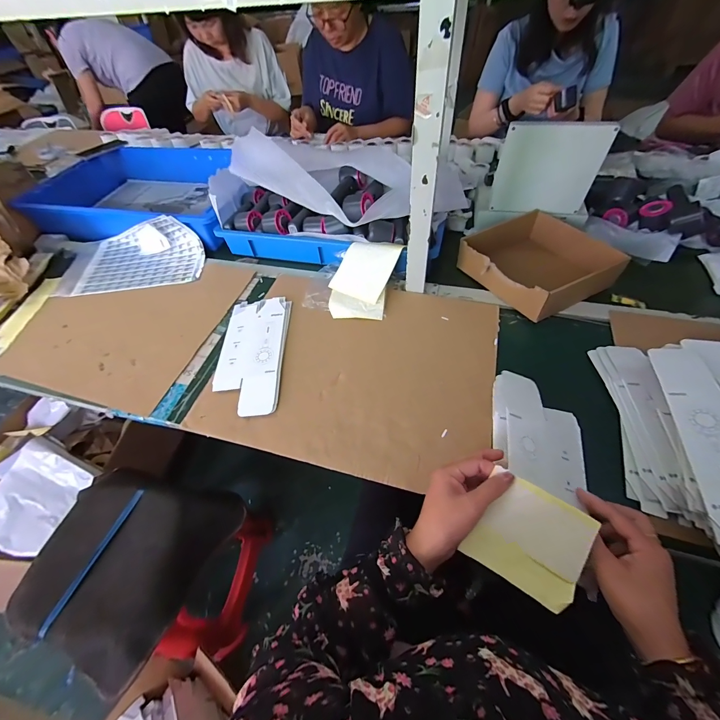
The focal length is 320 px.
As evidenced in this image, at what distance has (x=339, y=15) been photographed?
1008 mm

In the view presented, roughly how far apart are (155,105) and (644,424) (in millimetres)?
2822

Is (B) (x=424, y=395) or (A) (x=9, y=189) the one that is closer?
(B) (x=424, y=395)

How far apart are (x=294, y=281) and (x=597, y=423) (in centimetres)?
65.0

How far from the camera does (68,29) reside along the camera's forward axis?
176.4cm

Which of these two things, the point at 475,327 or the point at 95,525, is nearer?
the point at 475,327

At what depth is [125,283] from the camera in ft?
2.662

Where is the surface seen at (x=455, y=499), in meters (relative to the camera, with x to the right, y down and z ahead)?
(0.107, 0.155, 0.357)

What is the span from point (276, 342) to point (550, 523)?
1.695ft

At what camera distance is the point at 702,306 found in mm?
653

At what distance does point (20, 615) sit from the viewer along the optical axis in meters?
0.625

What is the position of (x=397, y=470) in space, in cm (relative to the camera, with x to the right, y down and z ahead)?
(5.5, 16.5, 48.0)

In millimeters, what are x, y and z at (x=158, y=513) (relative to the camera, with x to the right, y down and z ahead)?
(-445, 339, 708)

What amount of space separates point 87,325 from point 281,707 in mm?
835

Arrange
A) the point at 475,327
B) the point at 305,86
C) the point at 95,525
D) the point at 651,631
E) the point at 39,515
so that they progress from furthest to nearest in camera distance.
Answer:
the point at 305,86 → the point at 39,515 → the point at 95,525 → the point at 475,327 → the point at 651,631

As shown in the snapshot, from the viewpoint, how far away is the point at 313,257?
0.789 meters

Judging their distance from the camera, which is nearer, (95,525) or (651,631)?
(651,631)

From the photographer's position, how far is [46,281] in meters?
0.831

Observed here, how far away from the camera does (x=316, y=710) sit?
211 mm

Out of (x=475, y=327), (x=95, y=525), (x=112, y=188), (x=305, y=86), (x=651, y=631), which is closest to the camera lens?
(x=651, y=631)

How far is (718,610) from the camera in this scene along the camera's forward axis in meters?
0.867

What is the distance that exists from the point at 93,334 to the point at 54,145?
136.5 cm

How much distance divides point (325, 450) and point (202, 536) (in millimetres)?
468
